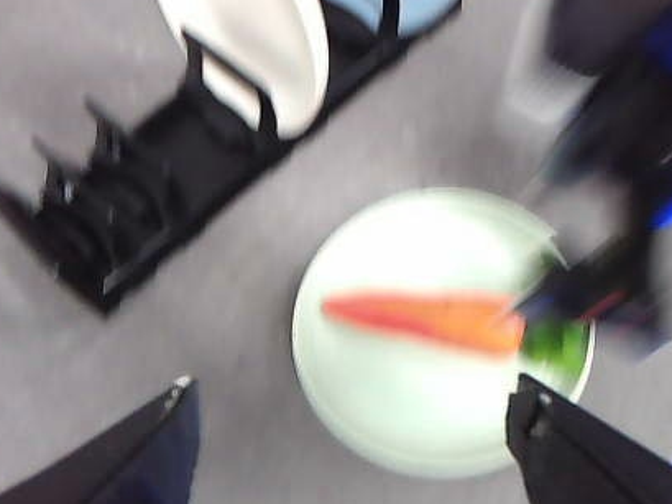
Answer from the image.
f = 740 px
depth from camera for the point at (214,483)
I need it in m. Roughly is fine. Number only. 0.50
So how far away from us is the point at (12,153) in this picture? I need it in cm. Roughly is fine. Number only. 66
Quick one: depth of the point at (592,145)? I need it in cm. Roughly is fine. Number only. 31
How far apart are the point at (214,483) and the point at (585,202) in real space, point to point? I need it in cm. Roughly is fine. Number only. 33
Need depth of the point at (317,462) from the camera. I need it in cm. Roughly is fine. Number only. 50
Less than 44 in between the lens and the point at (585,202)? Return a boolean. True
